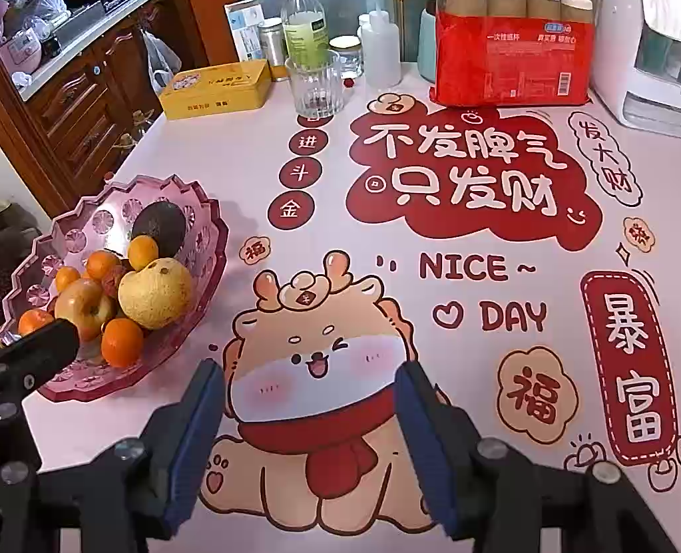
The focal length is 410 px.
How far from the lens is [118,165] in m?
1.452

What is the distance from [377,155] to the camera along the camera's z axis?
0.511 metres

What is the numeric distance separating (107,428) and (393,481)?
0.864ft

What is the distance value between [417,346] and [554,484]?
0.279 m

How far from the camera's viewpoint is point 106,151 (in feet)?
4.541

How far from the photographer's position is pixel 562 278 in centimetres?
38.0

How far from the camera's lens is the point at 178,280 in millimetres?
330

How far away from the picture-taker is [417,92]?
60.4 cm

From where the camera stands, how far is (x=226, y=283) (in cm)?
41.1

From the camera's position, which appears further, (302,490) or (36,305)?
(36,305)

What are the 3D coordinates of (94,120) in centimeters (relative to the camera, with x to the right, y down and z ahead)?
(-95.1, -60.8, 129.6)

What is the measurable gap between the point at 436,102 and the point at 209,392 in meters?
0.590

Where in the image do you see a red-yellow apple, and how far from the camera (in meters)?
(86, 306), 0.335 meters

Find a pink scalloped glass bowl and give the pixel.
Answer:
(202, 233)

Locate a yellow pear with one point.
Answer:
(156, 296)

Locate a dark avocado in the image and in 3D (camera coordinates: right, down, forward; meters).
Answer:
(159, 223), at (-0.178, -0.052, 0.371)

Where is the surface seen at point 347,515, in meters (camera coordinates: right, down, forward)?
(0.008, 0.183, 0.274)

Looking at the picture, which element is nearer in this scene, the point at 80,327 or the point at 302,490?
the point at 302,490

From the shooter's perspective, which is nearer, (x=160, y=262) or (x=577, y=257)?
(x=160, y=262)

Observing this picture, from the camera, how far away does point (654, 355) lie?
316mm

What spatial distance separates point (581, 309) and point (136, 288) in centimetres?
41.9
